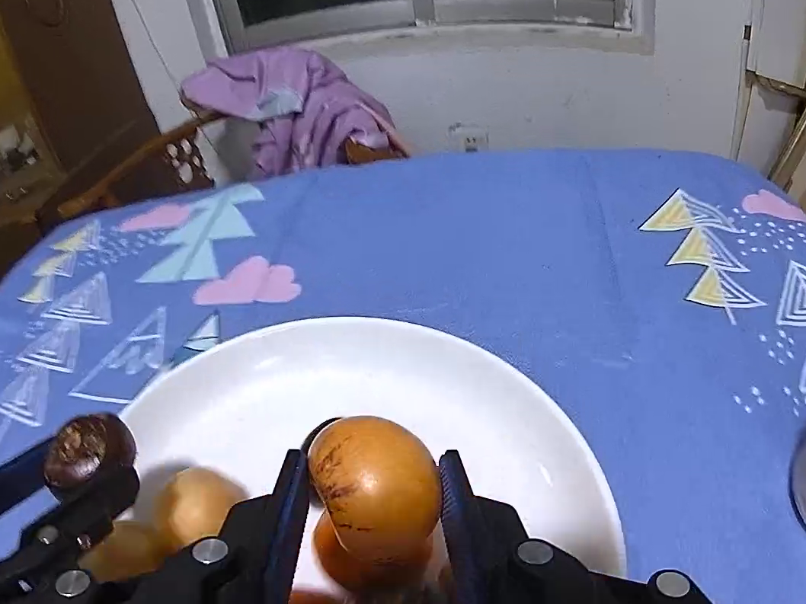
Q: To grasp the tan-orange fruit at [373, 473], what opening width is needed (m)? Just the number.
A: 0.030
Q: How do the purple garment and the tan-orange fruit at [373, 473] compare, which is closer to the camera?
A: tan-orange fruit
